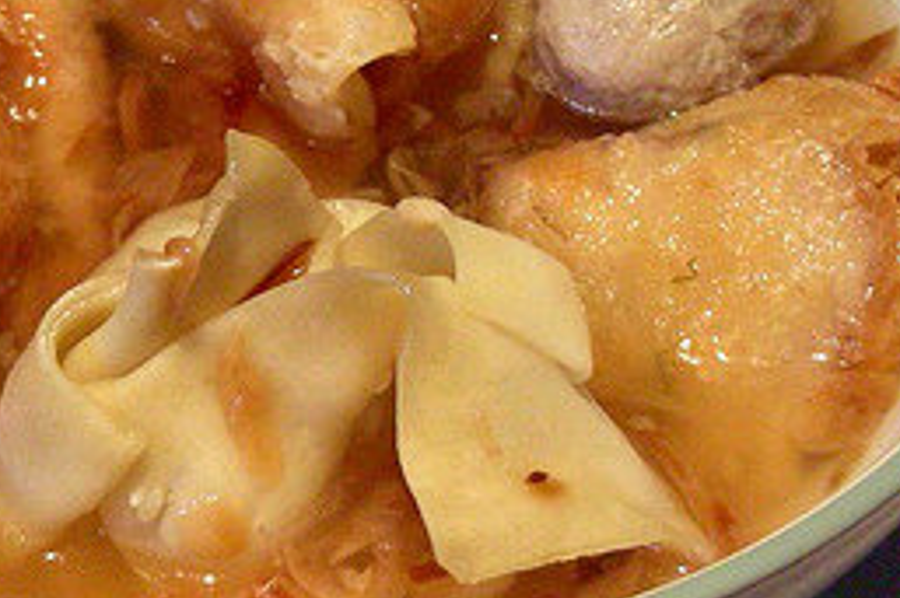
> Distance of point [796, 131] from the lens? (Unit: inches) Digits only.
11.1
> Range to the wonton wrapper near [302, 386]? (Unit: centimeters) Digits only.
26.1
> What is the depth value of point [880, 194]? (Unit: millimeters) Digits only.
279
